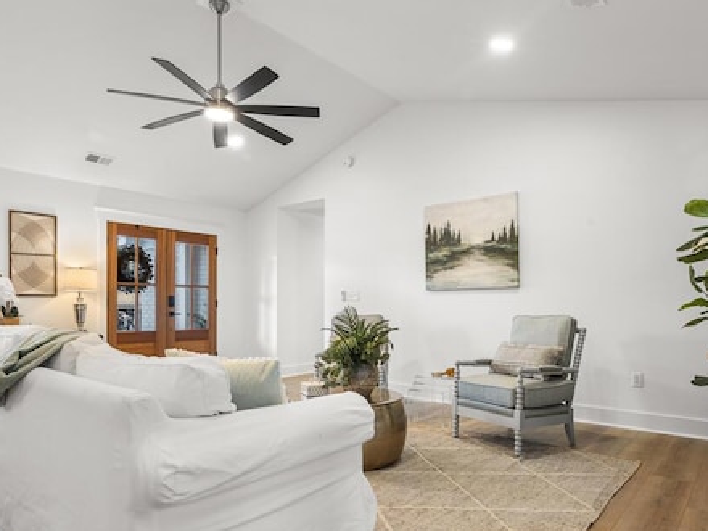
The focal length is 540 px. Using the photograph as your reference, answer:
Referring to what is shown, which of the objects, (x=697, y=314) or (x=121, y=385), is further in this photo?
(x=697, y=314)

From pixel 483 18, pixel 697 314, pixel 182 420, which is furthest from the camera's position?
pixel 697 314

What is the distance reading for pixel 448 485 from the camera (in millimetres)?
3019

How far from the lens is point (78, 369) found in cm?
206

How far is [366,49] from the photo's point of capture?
430 cm

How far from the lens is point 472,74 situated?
452 cm

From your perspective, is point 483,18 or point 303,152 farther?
point 303,152

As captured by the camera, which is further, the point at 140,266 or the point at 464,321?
the point at 140,266

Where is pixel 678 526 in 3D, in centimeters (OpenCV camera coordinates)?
(152, 122, 249)

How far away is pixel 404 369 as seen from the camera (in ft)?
18.8

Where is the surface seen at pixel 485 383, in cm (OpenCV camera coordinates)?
(93, 85, 381)

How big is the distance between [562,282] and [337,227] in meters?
2.76

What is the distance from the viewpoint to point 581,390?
4.58 m

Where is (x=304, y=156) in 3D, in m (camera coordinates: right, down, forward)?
(-0.60, -1.33, 6.61)

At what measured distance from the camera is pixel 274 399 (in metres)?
2.07

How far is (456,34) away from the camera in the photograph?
12.2ft

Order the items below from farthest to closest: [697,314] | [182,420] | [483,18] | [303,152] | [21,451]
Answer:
[303,152] → [697,314] → [483,18] → [21,451] → [182,420]

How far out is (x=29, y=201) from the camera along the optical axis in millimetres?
5674

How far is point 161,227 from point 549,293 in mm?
4737

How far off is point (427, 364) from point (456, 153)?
7.14 ft

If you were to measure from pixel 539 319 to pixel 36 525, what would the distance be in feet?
11.5

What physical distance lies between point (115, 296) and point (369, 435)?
5093 millimetres

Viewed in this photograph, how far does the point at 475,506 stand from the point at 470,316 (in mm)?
2710
